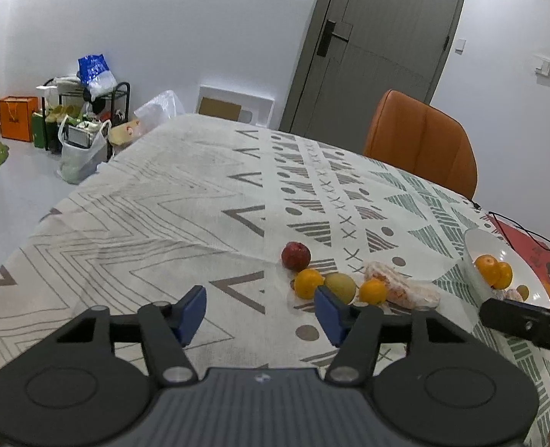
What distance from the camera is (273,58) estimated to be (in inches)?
57.50

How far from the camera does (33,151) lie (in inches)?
58.13

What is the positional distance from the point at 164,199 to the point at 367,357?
251 mm

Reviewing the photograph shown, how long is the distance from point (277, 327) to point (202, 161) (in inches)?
9.78

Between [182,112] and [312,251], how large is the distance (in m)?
1.523

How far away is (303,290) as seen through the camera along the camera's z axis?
0.715ft

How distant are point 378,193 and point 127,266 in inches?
14.46

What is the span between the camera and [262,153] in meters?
0.423

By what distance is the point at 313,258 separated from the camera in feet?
0.879

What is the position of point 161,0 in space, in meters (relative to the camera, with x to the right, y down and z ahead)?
(-0.657, -1.329, 1.198)

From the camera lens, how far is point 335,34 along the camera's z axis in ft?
4.455

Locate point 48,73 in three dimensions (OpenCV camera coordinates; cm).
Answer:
(-162.7, -109.7, 134.5)

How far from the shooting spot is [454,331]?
7.2 cm

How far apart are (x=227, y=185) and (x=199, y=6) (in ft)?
5.160

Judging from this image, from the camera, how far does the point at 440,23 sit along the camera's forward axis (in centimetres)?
123.9

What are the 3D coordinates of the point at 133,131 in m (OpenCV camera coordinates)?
(-0.834, -0.546, 1.472)

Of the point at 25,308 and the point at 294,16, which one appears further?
the point at 294,16

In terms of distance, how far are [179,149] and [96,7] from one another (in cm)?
180.8

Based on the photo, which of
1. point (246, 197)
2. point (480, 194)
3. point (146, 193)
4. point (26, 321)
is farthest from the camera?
point (480, 194)

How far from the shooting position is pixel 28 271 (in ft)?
0.503

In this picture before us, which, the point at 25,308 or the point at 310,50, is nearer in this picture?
the point at 25,308

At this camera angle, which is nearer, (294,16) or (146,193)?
(146,193)

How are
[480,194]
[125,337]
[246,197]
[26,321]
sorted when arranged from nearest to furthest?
[125,337]
[26,321]
[246,197]
[480,194]
